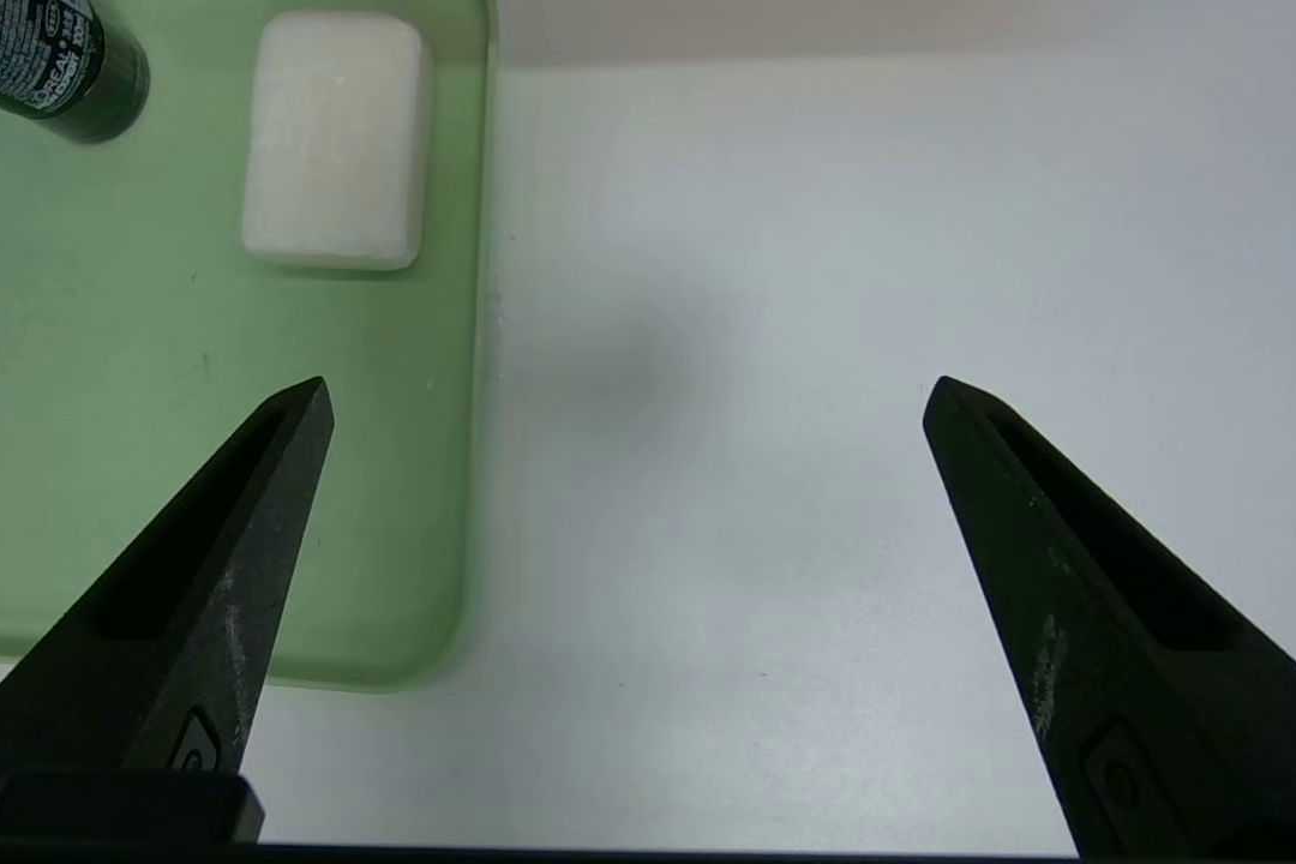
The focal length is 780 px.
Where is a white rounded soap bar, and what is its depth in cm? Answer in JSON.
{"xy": [341, 79], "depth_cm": 26.1}
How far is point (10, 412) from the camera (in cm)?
29.9
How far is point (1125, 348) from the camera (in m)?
0.265
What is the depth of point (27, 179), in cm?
30.9
